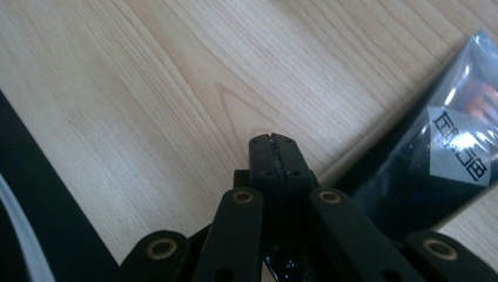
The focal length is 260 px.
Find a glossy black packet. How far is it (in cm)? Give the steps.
Position in the image: (428, 168)
Edge pixels: (409, 110), (489, 184)
Apparent span = √((489 - 409)² + (184 - 110)²) = 109 px
Actual span ≈ 4.2 cm
Distance = focal length × actual span / apparent span = 260 × 4.2 / 109 = 10.0 cm
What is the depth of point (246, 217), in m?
0.063
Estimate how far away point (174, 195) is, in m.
0.133
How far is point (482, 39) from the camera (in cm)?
12.1
